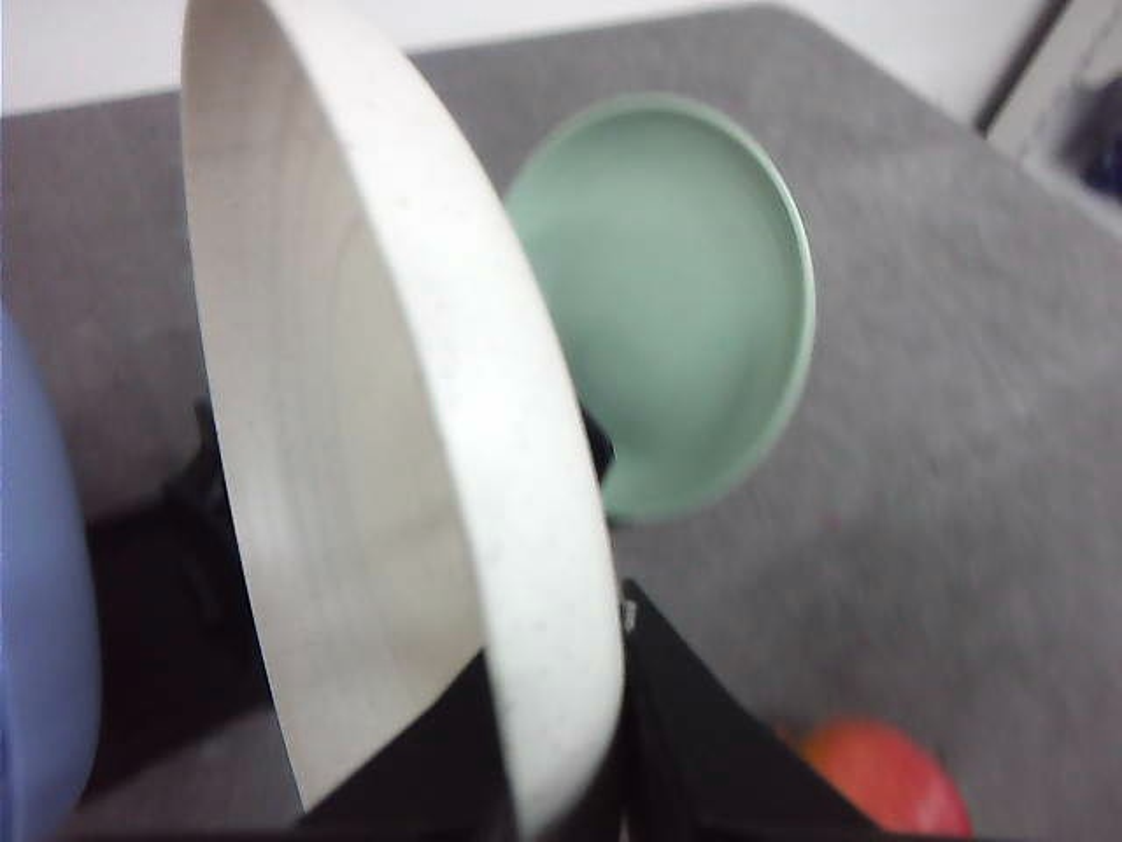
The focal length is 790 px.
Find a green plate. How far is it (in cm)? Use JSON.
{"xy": [656, 218], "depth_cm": 39.1}
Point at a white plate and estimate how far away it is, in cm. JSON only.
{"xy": [414, 500], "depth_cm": 18.8}
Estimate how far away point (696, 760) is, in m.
0.08
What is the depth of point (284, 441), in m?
0.23
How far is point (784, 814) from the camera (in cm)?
7.1
